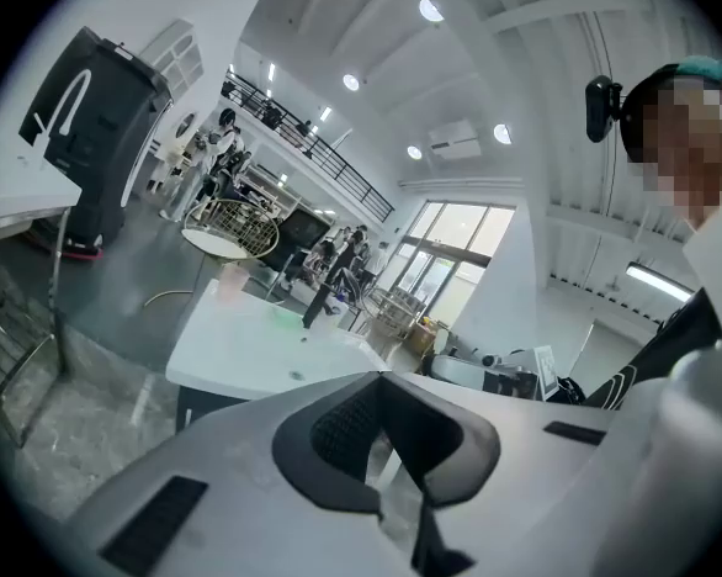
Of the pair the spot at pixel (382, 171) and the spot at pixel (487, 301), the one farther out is the spot at pixel (382, 171).
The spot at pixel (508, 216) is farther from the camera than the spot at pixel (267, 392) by eleven feet.
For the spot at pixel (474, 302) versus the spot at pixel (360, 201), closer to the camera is the spot at pixel (474, 302).
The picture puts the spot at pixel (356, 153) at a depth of eighteen feet.
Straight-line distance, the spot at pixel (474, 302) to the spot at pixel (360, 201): sixteen feet.
